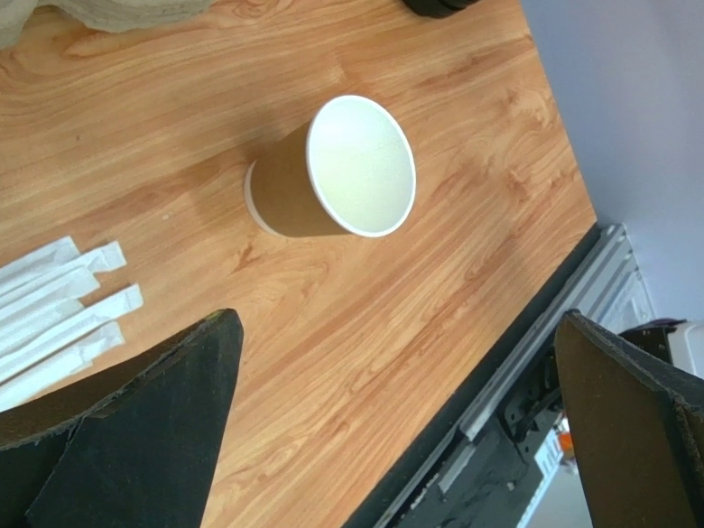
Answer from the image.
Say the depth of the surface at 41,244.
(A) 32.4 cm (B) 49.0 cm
(A)

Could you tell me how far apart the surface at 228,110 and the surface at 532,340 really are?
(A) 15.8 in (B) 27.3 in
(A)

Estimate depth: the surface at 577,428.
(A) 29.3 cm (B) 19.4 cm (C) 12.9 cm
(C)

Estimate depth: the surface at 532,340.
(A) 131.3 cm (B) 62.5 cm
(B)

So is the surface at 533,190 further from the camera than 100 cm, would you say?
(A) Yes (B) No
(B)

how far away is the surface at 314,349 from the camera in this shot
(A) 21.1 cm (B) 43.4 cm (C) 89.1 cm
(B)

